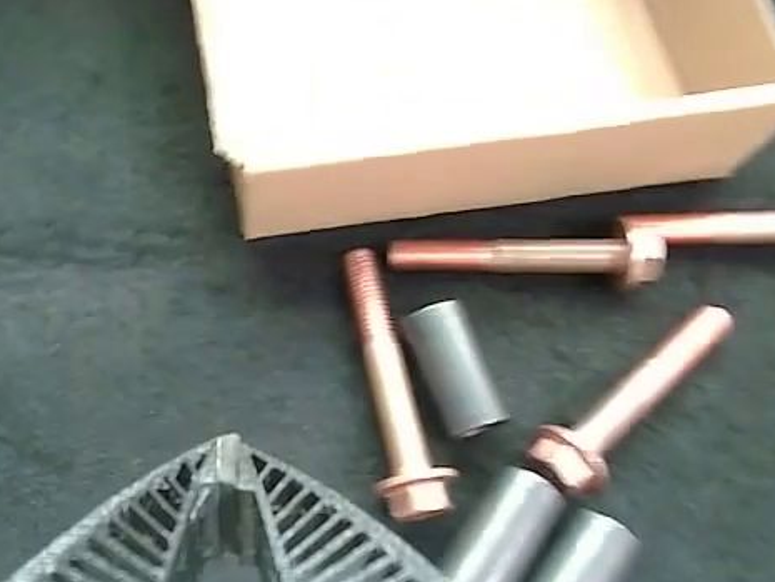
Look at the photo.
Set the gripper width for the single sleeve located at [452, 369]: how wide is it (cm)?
Best guess: 1.7cm.
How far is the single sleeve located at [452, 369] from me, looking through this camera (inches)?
Roughly 7.9in from the viewpoint.
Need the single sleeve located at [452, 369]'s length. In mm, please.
Estimated 36mm.
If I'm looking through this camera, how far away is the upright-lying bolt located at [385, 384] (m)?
Looks like 0.200m.
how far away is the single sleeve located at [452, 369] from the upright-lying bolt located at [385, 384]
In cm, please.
Around 1.8cm, point to point.
